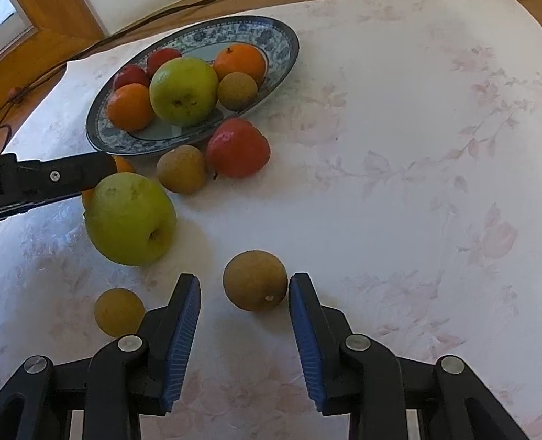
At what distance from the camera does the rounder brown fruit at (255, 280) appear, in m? Somewhere near 0.119m.
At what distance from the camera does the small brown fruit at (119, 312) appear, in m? Somewhere near 0.128m.
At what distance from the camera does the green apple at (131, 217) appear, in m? Somewhere near 0.134m.
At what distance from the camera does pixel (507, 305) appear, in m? Somewhere near 0.103m.
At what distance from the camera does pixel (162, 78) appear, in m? Somewhere near 0.170m.
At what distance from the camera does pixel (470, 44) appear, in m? Somewhere near 0.185m.
